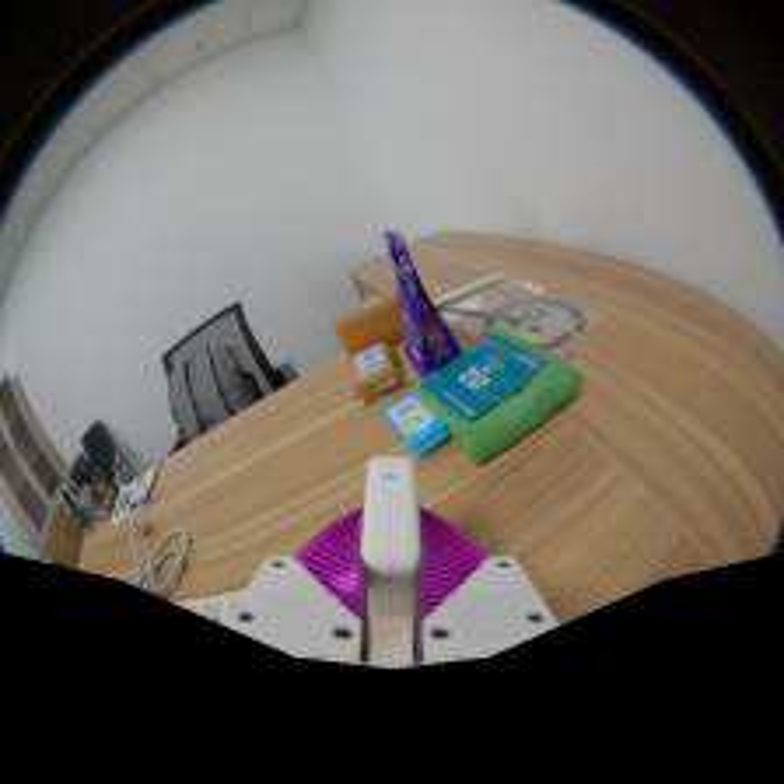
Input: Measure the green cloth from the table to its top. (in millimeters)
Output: 27
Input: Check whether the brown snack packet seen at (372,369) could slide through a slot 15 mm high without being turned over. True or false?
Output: False
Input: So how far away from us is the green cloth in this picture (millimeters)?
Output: 281
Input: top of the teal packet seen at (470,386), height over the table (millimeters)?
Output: 32
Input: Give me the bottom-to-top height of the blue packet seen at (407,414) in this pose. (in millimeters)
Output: 22
